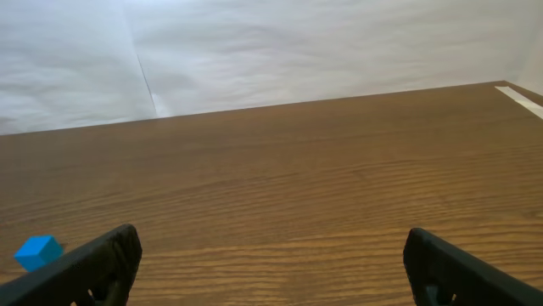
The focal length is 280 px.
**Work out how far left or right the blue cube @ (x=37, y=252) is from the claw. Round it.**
25 cm left.

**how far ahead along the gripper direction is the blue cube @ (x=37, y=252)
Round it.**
Roughly 14 cm.

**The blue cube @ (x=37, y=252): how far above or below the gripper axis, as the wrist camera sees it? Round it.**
16 cm down.

